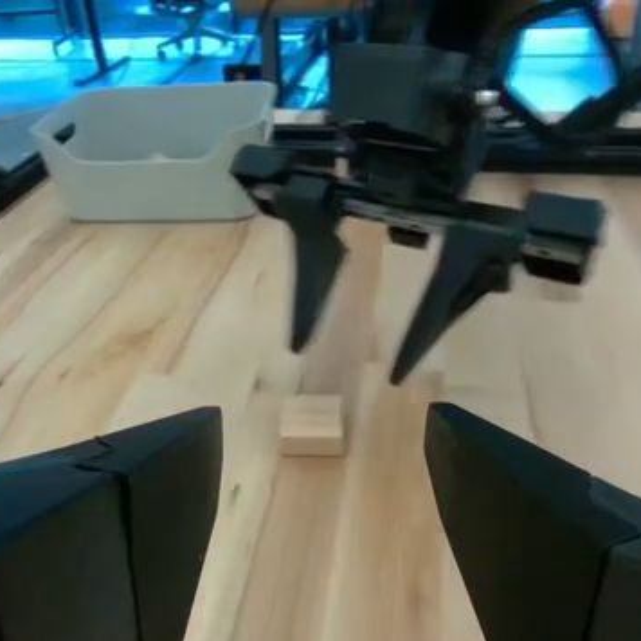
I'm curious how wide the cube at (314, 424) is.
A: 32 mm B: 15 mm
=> A
